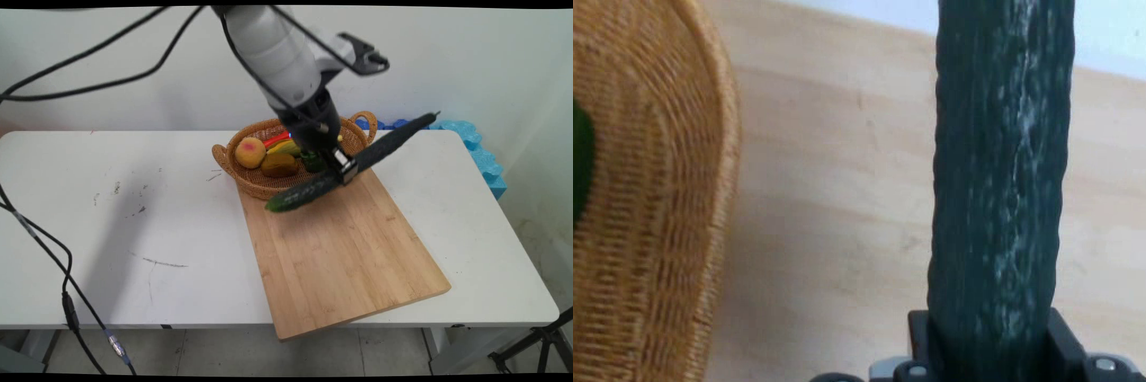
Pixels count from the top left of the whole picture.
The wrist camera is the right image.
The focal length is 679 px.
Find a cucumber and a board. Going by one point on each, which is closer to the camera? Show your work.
Cucumber: pixel (1001, 214), depth ~ 16.3 cm
Board: pixel (830, 248), depth ~ 39.4 cm
Compare the depths: 16.3 < 39.4
Answer: cucumber
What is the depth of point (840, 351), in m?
0.386
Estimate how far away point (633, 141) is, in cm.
38.9
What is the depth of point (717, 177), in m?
0.320
